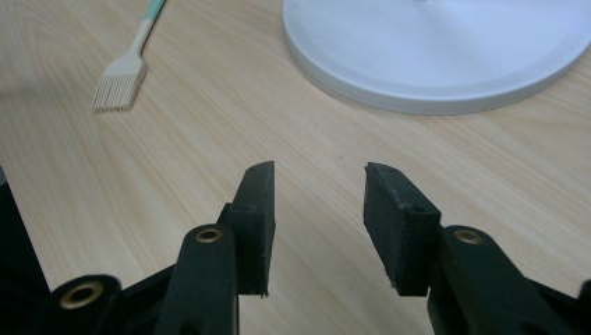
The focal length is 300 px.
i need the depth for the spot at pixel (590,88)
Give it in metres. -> roughly 0.17 metres
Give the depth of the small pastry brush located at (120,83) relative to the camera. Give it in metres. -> roughly 0.23 metres
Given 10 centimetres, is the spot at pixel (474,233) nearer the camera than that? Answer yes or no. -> yes
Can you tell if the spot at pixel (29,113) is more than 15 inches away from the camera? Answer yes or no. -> no
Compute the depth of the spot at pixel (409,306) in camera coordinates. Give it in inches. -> roughly 5 inches
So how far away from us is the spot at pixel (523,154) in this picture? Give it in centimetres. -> roughly 16 centimetres
